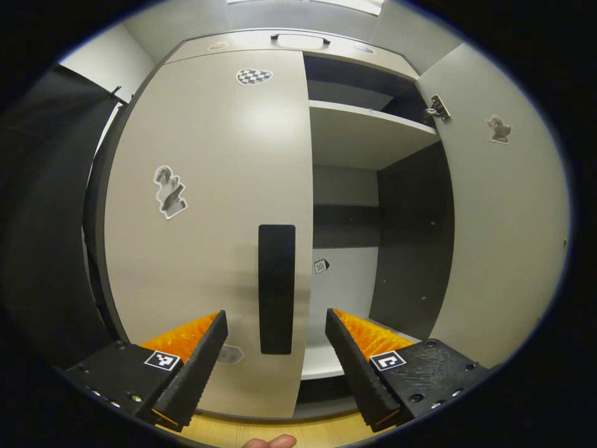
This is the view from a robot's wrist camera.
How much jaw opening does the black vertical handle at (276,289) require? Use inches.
Probably around 1.2 in.
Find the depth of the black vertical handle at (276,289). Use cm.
Approximately 15.5 cm.
